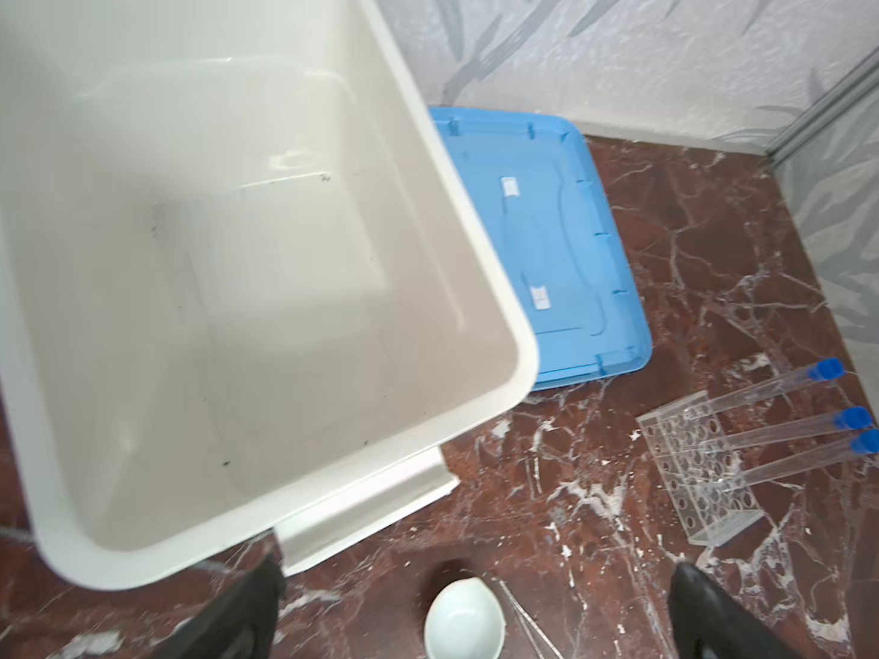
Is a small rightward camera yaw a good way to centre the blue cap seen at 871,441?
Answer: yes
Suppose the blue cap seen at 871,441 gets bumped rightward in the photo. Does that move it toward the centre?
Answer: no
